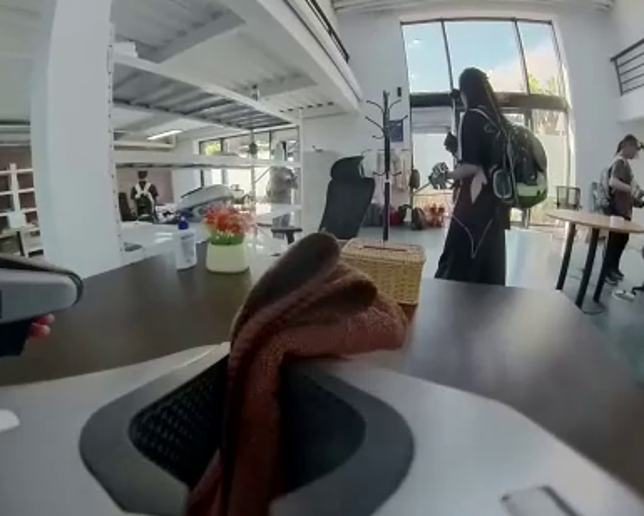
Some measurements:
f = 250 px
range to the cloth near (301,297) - 9.2 centimeters
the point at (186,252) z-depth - 65.0 centimeters
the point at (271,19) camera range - 149.1 centimeters
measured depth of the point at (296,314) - 9.1 centimeters
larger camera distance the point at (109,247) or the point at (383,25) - the point at (383,25)
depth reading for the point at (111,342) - 32.5 centimeters
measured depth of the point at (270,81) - 336.0 centimeters
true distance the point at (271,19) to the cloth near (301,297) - 240.3 centimeters
